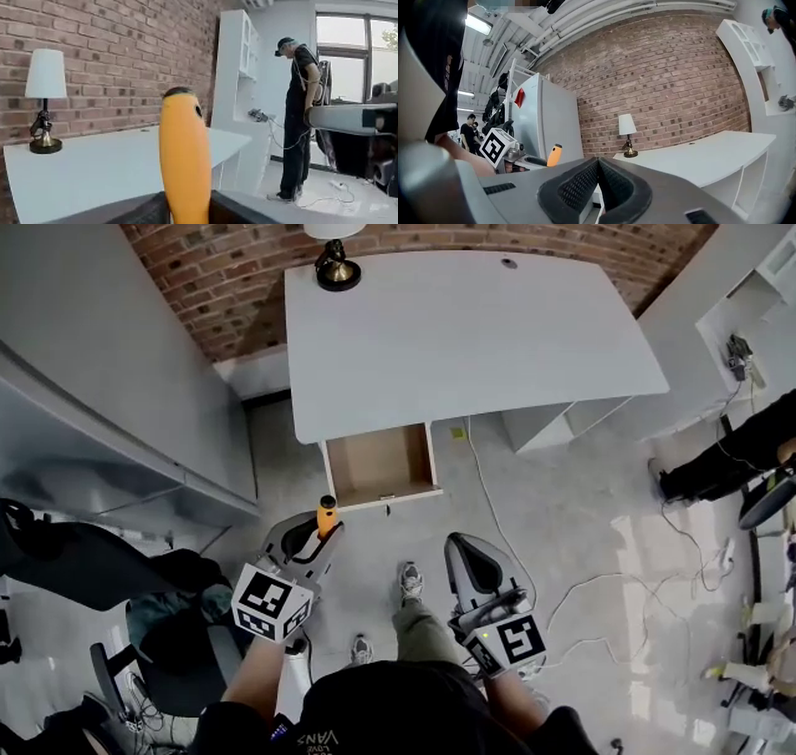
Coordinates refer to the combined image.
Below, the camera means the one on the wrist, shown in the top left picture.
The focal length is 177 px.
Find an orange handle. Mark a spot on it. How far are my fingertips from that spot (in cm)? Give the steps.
Where the fingertips would meet: pixel (198, 182), depth: about 11.0 cm
Orange handle: pixel (183, 172), depth: about 8.8 cm
Forward = object depth - fingertip depth = 8.8 - 11.0 = -2.2 cm
Right of the fingertips: about -0.9 cm
Down from the fingertips: about -1.7 cm
Distance = sqrt(forward^2 + right^2 + down^2) = sqrt((-2.2)^2 + (-0.9)^2 + (-1.7)^2) = 2.9 cm
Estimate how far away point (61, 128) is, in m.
0.746
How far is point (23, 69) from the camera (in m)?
0.576
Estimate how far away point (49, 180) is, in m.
0.414
